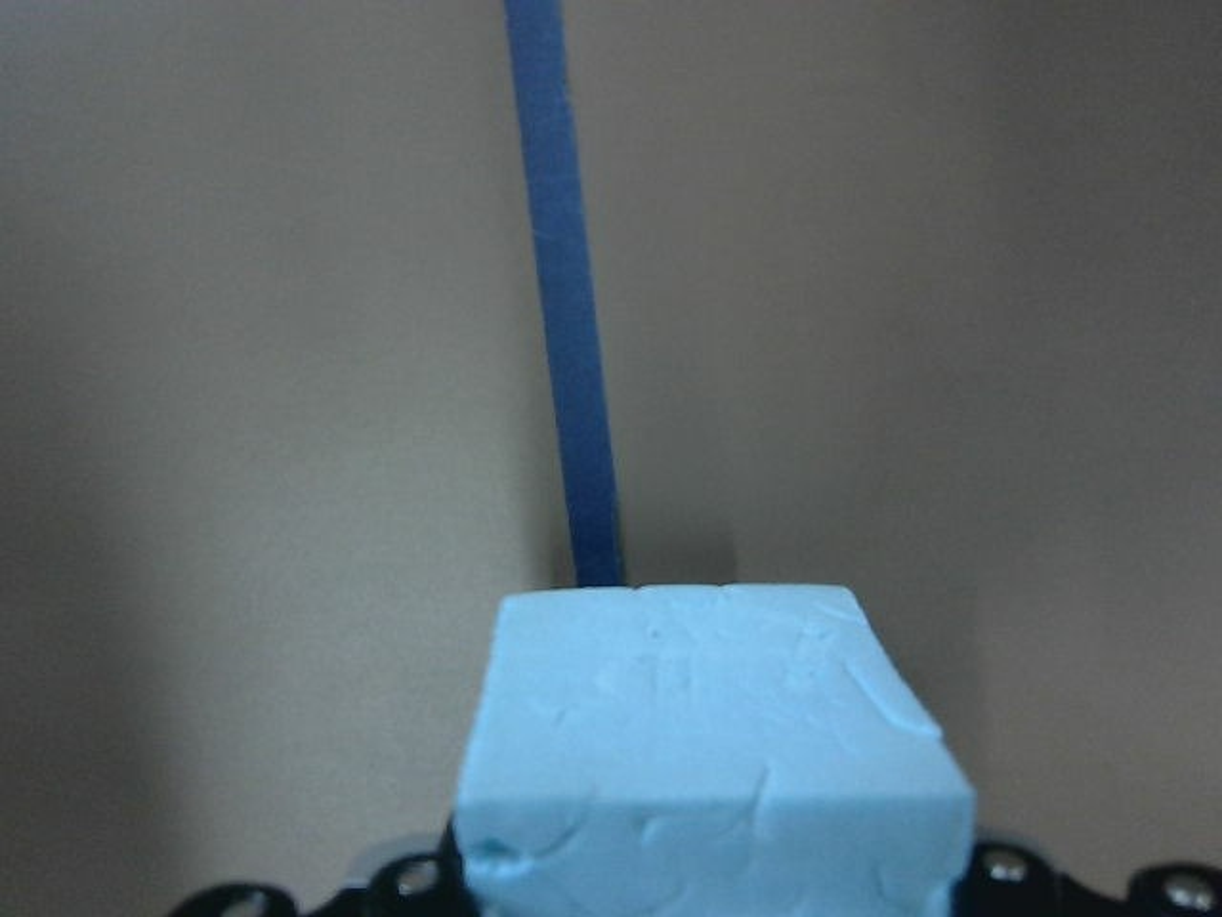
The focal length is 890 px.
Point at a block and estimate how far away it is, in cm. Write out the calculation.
Position in the image: (690, 749)
Edge pixels: (466, 750), (946, 750)
Span in the image = 946 − 466 = 480 px
True span ≈ 5.9 cm
Depth = focal length × true span ÷ span in the image = 890 × 5.9 ÷ 480 = 10.9 cm
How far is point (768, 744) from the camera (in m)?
0.110
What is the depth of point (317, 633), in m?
0.180
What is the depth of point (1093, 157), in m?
0.158
